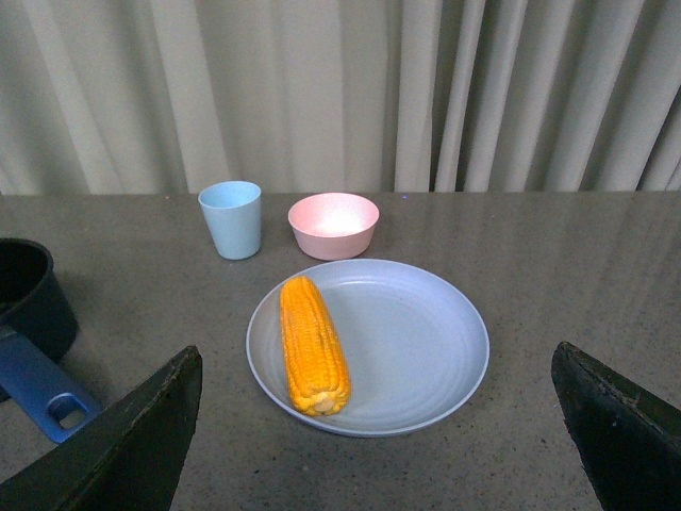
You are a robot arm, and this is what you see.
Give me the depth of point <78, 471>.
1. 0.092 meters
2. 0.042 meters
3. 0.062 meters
3. 0.062 meters
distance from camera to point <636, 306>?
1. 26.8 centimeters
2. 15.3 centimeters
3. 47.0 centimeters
3. 47.0 centimeters
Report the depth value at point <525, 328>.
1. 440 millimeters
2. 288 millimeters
1. 440 millimeters
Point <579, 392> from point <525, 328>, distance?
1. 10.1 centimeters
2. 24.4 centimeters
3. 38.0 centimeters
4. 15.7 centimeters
3. 38.0 centimeters
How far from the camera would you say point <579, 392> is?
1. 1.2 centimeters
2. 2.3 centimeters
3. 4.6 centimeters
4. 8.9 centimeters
4. 8.9 centimeters
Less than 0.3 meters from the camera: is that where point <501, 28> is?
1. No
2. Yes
1. No
